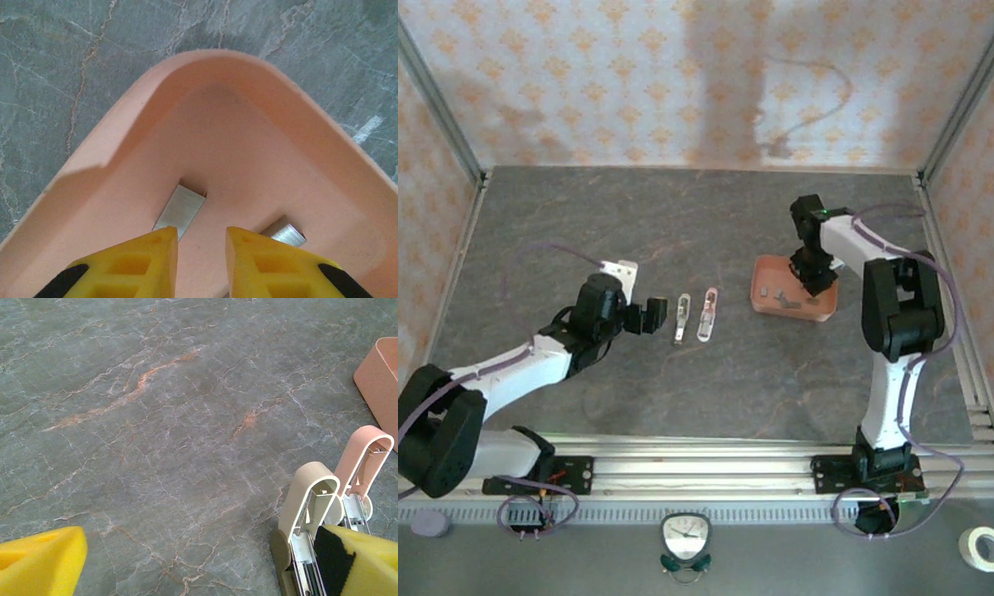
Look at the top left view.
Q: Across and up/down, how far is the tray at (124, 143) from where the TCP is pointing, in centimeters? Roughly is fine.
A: 3 left, then 3 up
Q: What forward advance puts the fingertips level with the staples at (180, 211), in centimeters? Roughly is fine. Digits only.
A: 1
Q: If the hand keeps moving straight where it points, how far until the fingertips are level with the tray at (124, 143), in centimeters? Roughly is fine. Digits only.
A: 2
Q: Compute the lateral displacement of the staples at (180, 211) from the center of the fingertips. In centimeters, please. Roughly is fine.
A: 1 left
